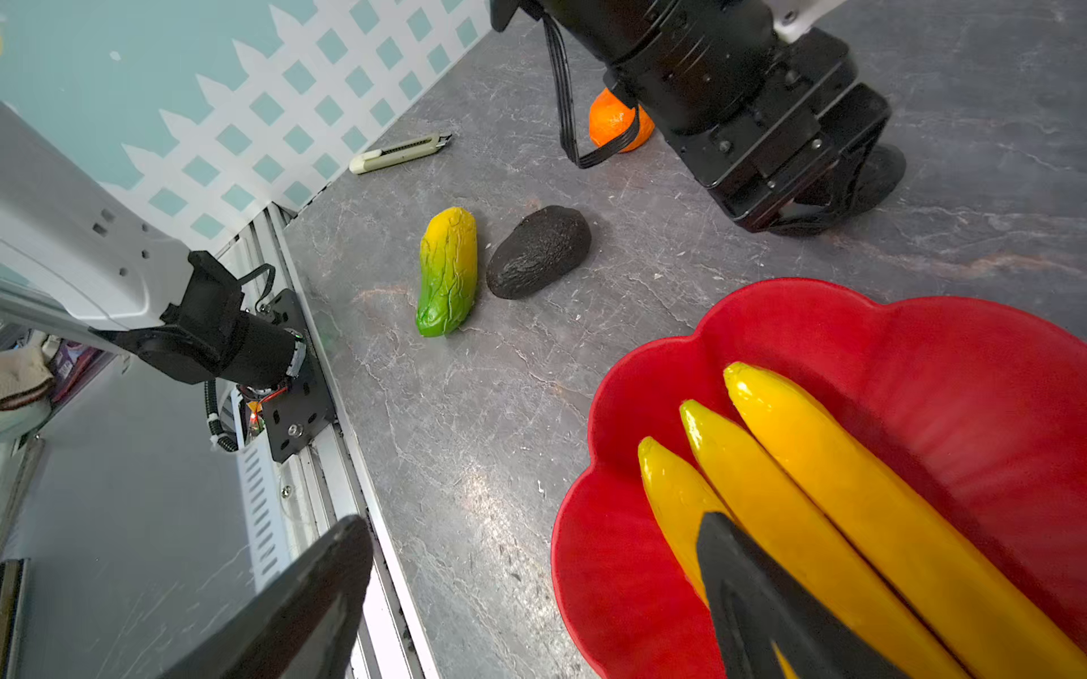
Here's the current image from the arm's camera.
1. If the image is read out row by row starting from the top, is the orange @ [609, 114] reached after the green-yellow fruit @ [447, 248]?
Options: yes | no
no
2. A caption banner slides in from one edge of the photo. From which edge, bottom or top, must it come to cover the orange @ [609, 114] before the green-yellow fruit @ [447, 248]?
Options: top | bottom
top
